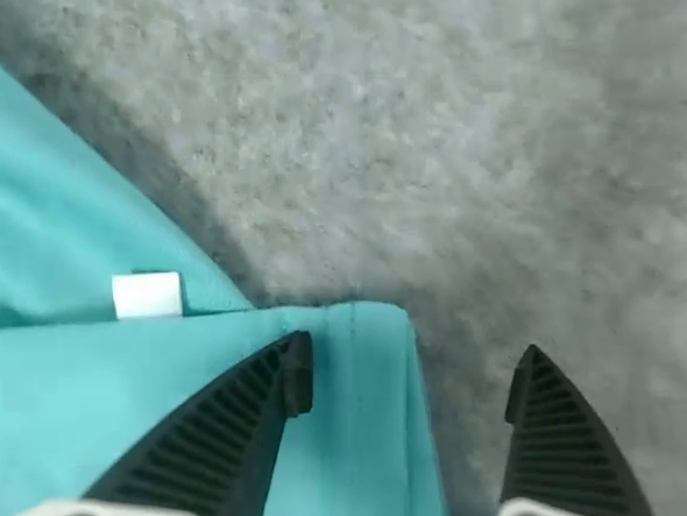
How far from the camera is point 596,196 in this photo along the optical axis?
13.4cm

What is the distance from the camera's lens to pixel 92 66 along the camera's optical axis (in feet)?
0.41

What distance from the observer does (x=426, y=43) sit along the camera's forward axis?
128 millimetres

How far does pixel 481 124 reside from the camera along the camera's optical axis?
131 mm

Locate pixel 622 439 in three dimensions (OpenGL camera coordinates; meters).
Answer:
(0.074, -0.048, -0.139)

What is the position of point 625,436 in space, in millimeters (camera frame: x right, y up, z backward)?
(75, -48, -139)

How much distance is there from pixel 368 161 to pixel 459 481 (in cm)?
8.6

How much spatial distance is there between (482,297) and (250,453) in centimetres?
7.0

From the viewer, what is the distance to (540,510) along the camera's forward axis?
0.07 metres

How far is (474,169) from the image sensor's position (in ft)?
0.43

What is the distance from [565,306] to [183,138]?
4.11 inches

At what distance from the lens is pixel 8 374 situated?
4.68 inches

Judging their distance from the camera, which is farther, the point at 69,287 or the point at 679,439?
the point at 679,439

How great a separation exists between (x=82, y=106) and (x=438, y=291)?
0.10 m

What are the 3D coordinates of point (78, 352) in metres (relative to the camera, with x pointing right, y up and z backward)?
(-0.060, -0.021, -0.120)

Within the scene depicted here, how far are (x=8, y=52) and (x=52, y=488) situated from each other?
0.331 feet

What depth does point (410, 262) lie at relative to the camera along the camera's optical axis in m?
0.13

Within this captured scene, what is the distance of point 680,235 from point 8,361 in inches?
6.53

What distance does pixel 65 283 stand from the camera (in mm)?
119
